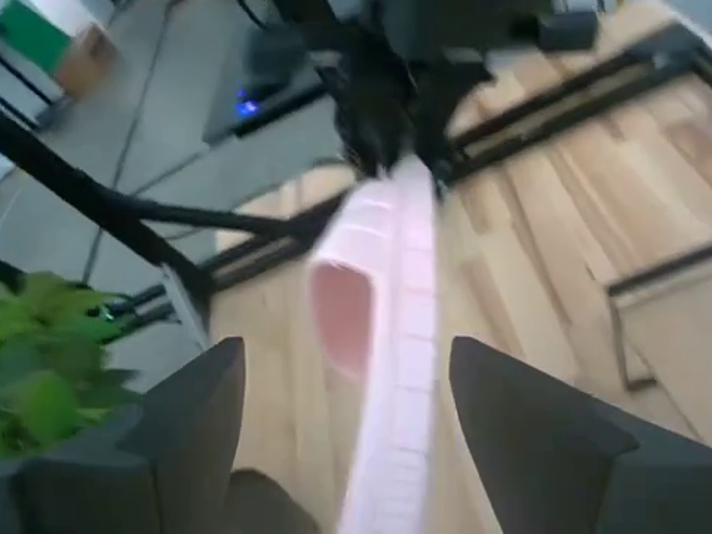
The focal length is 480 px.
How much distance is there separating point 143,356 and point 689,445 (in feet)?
2.804

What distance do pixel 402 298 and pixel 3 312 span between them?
0.770ft

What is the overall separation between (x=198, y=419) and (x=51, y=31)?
654.9cm

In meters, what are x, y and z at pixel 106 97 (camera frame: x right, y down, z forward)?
(-2.472, -1.682, 4.545)

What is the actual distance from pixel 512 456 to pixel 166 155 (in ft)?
11.051

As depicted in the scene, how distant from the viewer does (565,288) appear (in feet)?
1.737

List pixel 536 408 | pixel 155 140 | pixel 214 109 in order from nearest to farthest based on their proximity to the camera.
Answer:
pixel 536 408, pixel 214 109, pixel 155 140

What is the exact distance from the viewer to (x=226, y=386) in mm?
84

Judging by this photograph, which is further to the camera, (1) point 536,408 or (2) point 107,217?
(2) point 107,217

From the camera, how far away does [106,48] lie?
5301 millimetres

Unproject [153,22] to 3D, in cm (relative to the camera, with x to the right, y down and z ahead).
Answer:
(-219.9, -265.1, 503.7)

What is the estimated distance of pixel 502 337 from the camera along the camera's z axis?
0.532 metres

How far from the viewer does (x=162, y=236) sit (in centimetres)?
70.8

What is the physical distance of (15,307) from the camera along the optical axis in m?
0.269

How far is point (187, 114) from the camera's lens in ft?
10.866

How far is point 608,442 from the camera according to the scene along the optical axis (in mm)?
65

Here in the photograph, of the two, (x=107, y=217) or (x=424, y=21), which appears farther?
(x=107, y=217)

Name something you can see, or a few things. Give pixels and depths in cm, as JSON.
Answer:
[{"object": "pink slide", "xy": [380, 310], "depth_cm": 21.0}]
